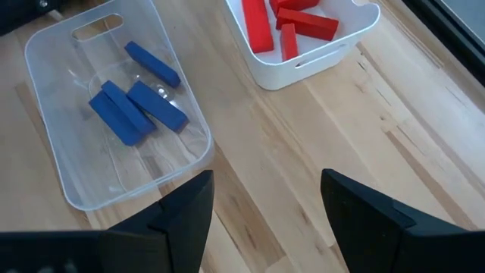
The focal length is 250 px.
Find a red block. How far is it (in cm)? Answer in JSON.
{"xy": [317, 26], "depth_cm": 30.5}
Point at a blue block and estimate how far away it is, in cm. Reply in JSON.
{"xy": [145, 59], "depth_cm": 30.3}
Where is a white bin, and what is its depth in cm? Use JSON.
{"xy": [275, 73], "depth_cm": 25.5}
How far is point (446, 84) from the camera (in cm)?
31.1
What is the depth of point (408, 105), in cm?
30.7
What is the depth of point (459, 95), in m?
0.307
